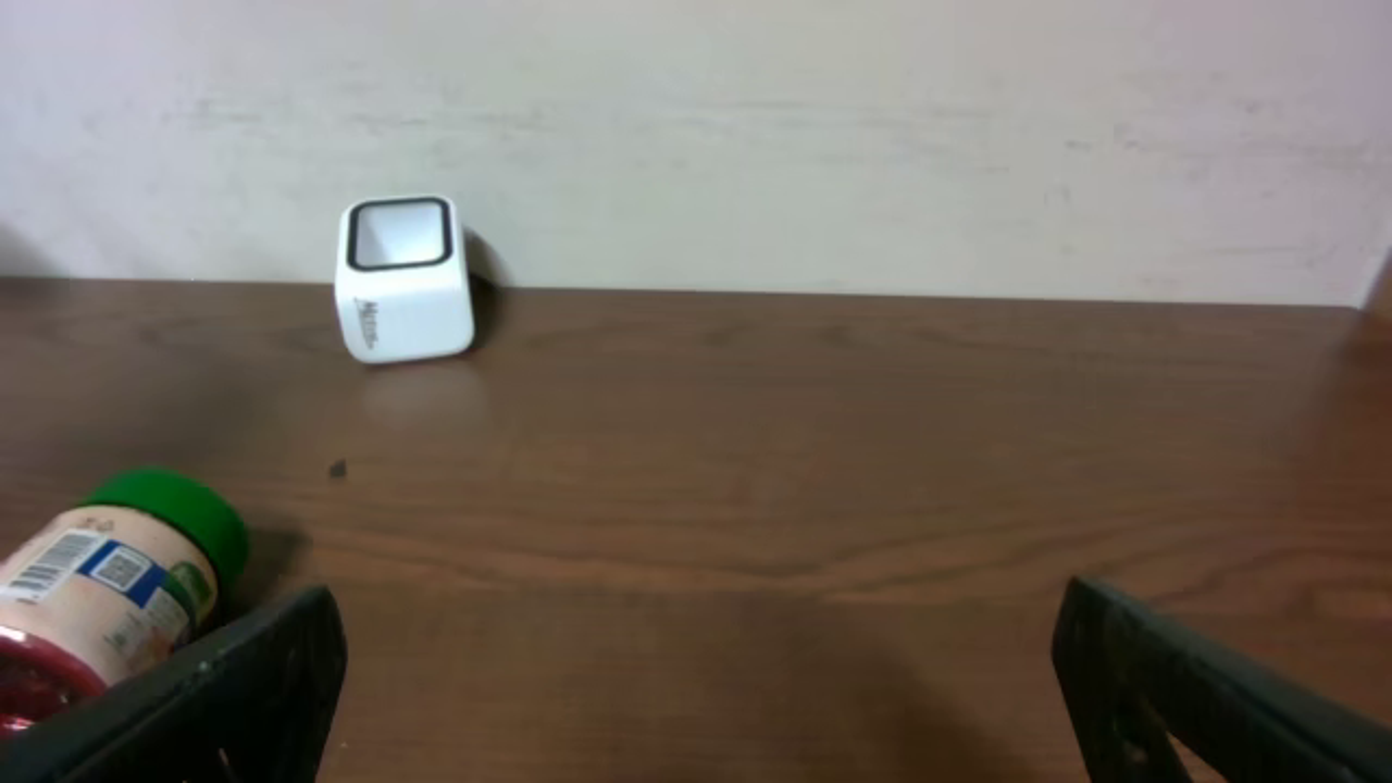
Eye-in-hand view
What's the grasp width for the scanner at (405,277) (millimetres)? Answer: ~87 millimetres
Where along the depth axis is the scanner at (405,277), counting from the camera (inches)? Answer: ~18.7 inches
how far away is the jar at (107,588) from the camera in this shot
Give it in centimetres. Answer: ~24.2 centimetres
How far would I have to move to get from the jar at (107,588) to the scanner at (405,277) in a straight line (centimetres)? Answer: ~27.5 centimetres
